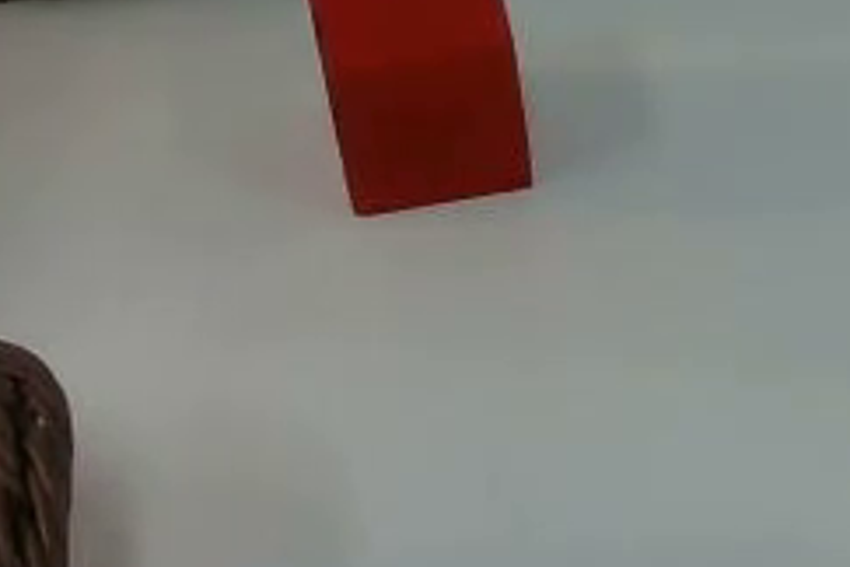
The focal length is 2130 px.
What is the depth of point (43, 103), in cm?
60.3
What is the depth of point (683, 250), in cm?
55.4
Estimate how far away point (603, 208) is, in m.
0.56
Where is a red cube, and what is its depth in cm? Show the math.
Pixel: (411, 22)
Edge pixels: (330, 91), (516, 58)
Apparent size = sqrt((516 - 330)^2 + (91 - 58)^2) = 189 px
Real size ≈ 4.7 cm
Depth = focal length * real size / apparent size = 2130 * 4.7 / 189 = 53.0 cm
